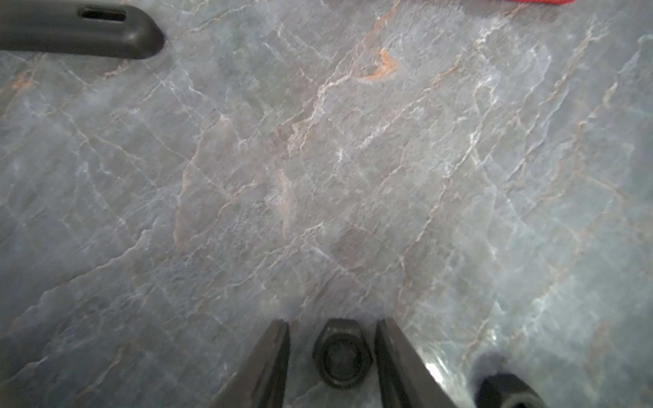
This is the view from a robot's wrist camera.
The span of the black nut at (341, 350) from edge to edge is 2.2 centimetres.
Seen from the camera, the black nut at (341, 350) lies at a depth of 9.4 centimetres.
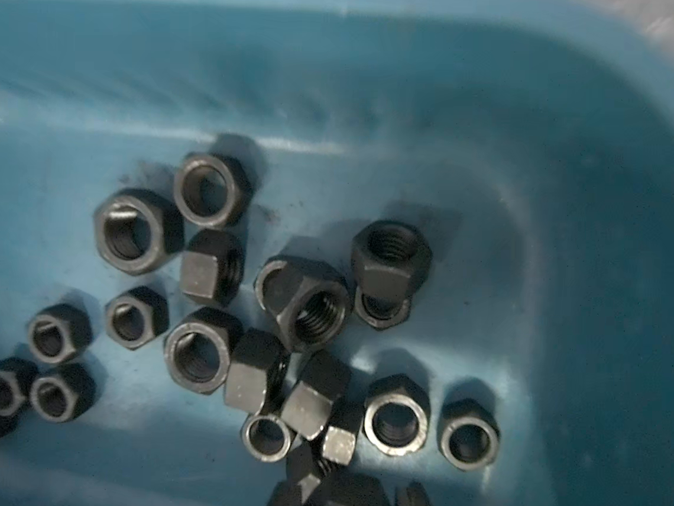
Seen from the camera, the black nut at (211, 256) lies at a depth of 11.6 centimetres.
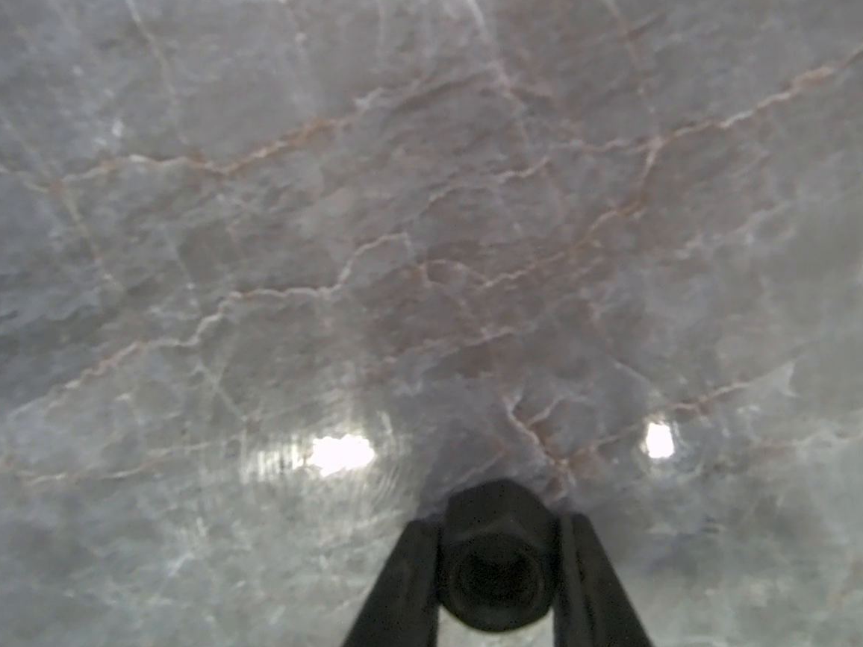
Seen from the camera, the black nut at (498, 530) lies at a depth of 8.3 centimetres.
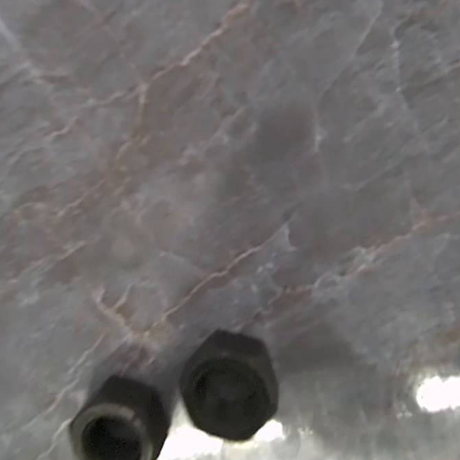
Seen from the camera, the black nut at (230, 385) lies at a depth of 10.6 centimetres.
